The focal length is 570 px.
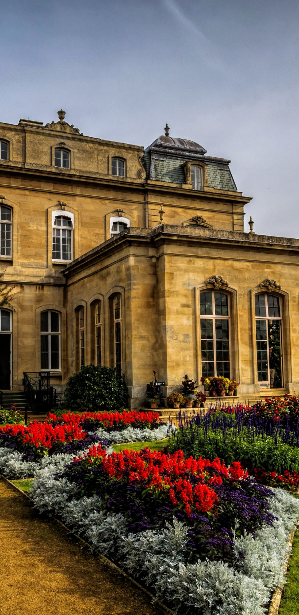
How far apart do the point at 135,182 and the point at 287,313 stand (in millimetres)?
9545

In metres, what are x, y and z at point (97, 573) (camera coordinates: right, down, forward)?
(-0.47, 2.39, 5.27)

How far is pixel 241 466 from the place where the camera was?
27.2 feet

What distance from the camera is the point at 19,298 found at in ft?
73.1

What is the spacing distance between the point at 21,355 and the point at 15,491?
46.8ft

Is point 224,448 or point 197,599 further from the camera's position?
point 224,448

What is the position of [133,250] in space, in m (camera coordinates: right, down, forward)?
(-0.47, -1.68, 16.64)

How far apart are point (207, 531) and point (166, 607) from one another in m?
0.83

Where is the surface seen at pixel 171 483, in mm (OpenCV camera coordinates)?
(241, 1932, 6347)

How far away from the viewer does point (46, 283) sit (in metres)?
22.6

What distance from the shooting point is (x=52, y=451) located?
9.44 meters

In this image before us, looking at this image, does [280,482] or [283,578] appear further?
[280,482]

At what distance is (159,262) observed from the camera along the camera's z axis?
16844mm

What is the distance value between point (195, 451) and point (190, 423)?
51.2 inches

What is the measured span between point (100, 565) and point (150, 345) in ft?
37.1

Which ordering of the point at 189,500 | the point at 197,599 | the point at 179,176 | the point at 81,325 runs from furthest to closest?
the point at 179,176 > the point at 81,325 > the point at 189,500 > the point at 197,599

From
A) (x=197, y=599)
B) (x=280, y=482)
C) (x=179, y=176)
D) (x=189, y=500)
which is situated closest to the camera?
(x=197, y=599)

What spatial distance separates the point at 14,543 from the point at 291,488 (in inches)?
149

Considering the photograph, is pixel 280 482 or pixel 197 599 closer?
pixel 197 599

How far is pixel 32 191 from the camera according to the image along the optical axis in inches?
892

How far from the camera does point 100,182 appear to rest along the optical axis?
77.4 feet

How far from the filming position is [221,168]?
2723 cm

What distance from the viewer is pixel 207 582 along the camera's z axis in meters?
4.50
